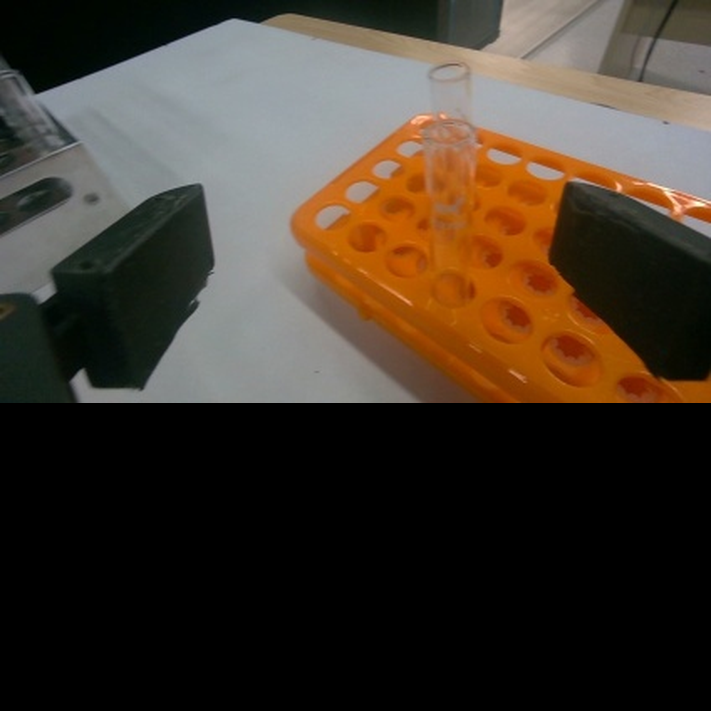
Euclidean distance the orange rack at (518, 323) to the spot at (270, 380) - 11.6 centimetres
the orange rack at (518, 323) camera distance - 13.5 centimetres
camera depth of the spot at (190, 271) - 7.7 centimetres
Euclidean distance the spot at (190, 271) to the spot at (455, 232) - 8.1 centimetres
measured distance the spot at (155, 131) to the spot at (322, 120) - 16.9 centimetres
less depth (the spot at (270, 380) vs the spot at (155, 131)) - the spot at (270, 380)
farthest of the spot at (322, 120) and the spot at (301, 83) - the spot at (301, 83)
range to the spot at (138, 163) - 32.1 centimetres
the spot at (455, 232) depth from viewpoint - 12.1 centimetres
